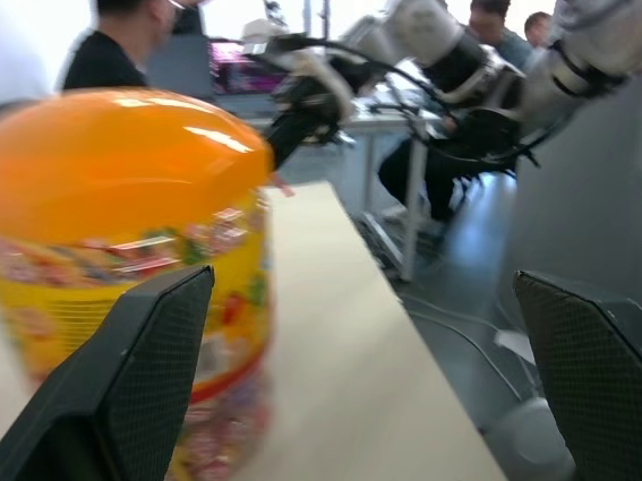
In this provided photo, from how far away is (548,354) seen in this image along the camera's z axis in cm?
8.5

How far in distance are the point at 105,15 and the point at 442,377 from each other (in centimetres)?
105.6

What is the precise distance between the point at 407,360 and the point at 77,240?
0.845ft

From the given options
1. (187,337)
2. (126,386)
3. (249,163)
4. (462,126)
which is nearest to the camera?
(126,386)

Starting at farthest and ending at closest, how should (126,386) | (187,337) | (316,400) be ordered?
(316,400), (187,337), (126,386)

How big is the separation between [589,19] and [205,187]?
33.3 cm

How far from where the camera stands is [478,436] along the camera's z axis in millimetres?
275

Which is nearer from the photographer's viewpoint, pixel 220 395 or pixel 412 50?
pixel 220 395

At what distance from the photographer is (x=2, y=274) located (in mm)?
165

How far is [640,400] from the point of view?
6.1 centimetres

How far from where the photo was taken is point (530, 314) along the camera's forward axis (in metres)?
0.094

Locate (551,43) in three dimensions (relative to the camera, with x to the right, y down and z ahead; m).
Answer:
(0.201, -0.171, 0.381)

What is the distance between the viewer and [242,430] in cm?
24.8

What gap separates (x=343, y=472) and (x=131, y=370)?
0.227 metres

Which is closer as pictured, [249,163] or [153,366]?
[153,366]

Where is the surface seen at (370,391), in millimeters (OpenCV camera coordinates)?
(36, 108, 313)

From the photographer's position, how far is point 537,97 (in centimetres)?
40.4

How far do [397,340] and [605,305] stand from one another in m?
0.304

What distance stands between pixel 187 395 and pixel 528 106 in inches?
16.77

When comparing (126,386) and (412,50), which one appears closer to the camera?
(126,386)

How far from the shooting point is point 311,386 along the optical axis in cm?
31.7

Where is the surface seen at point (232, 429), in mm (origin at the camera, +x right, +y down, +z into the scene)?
(-48, 104, 242)

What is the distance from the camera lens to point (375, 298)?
1.386 feet
